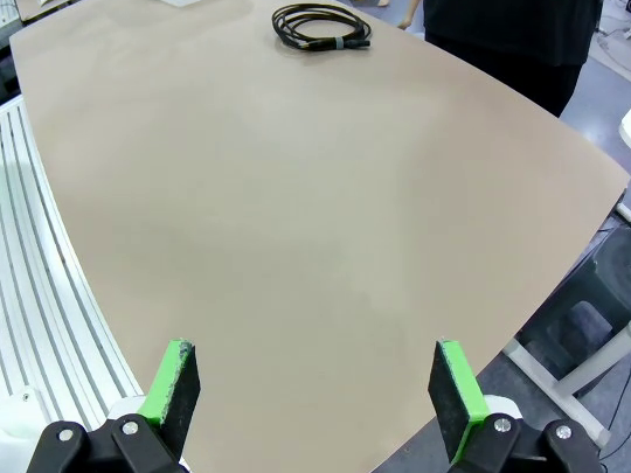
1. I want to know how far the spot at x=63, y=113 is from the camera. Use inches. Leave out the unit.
21.0
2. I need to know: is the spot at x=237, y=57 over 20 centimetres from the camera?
Yes.
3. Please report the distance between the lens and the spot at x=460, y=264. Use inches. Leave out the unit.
14.4
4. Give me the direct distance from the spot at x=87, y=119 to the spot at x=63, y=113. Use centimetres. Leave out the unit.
5.9
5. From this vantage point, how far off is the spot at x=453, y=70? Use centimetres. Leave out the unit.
57.4
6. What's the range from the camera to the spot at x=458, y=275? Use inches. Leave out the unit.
14.1
